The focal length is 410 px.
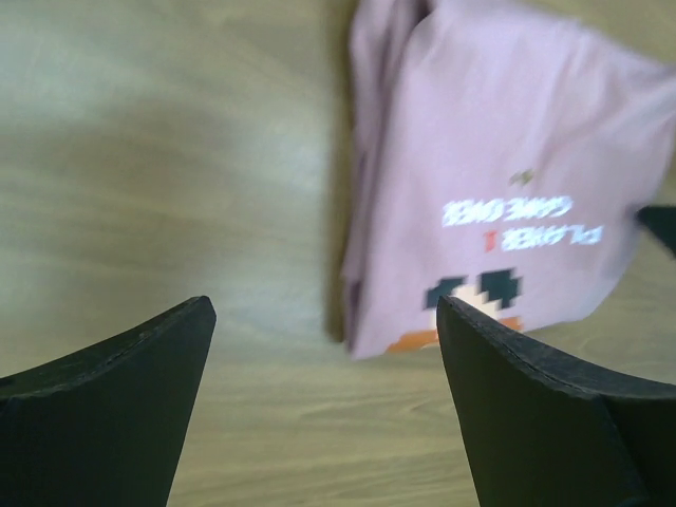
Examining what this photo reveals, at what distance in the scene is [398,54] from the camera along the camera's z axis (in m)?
0.21

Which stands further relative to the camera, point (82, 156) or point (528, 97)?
point (528, 97)

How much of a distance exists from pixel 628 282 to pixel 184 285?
1.455ft

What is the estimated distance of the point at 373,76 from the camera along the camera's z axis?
0.733 ft

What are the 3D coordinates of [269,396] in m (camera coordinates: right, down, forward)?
(-0.045, 0.088, 0.264)

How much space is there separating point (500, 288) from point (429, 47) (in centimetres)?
16.1

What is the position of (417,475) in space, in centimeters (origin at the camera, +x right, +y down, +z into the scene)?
(6.7, 18.8, 35.6)

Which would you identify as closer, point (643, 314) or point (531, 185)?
point (531, 185)

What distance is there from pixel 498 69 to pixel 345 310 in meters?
0.17

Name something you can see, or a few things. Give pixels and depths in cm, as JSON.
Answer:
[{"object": "t-shirt", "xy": [507, 158], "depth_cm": 26.3}]

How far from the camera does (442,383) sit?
33.8cm

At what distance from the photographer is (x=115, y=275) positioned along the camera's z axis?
203 millimetres

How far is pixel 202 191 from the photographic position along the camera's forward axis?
0.694 feet

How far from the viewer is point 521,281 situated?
0.29 m

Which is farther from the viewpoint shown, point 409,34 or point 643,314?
point 643,314

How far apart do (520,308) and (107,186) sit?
27.0 cm

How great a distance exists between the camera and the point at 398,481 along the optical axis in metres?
0.35

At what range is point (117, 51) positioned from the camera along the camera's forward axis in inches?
7.07
